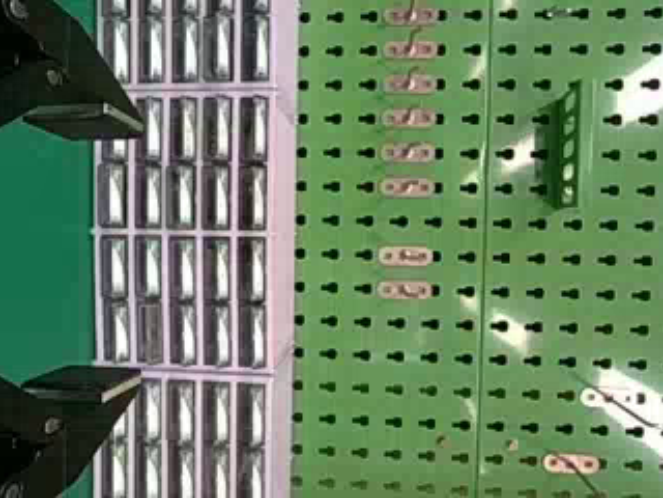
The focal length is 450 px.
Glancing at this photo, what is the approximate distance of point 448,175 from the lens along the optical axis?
648 millimetres

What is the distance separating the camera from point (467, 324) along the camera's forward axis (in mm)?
662

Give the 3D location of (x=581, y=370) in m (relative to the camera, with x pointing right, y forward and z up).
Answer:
(0.362, 0.637, -0.176)

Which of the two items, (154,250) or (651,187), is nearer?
(154,250)

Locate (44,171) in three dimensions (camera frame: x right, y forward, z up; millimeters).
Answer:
(-294, 459, 80)

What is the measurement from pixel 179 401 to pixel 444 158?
48.0cm

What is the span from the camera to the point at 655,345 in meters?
0.626

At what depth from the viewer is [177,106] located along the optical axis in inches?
20.83

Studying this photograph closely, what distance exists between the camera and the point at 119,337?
53.8cm

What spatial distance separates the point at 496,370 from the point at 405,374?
0.436 ft

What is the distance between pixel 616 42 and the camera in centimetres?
62.2

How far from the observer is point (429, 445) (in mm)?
659

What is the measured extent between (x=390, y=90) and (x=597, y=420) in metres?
0.566

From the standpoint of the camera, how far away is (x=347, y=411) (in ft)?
2.194

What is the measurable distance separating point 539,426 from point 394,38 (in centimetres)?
60.5

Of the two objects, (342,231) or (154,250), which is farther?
(342,231)

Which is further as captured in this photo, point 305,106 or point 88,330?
point 305,106

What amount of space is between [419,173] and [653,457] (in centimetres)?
53.2

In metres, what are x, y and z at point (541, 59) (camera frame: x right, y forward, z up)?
(0.301, 0.633, 0.271)

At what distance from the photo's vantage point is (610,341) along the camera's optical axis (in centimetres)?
63.2

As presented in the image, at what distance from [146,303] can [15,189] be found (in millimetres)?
181
